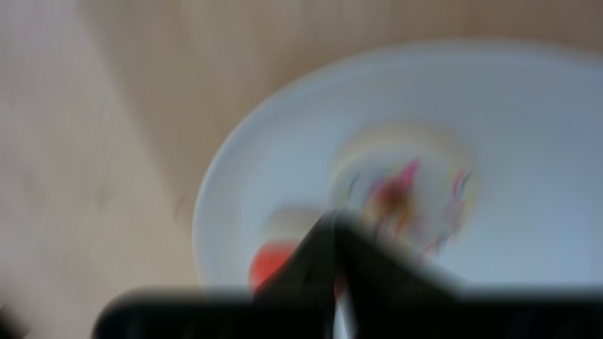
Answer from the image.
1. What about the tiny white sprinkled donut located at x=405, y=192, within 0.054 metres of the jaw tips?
yes
